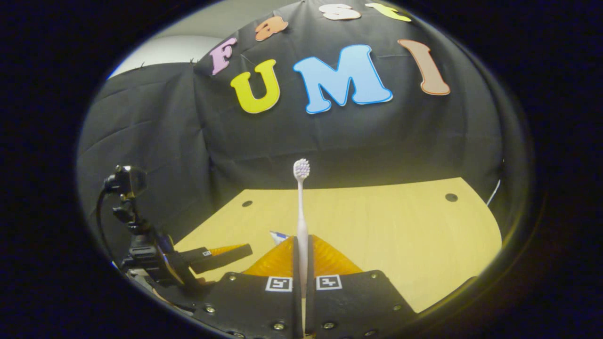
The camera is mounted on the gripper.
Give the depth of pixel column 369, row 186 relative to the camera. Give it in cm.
61.4 cm

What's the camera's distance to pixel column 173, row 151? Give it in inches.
27.9 in

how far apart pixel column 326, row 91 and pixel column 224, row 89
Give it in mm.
678 mm

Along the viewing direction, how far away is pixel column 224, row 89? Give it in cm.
73.8 cm

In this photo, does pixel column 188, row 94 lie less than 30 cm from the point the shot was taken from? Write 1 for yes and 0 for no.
0

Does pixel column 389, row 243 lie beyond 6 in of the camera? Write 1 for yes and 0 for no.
1

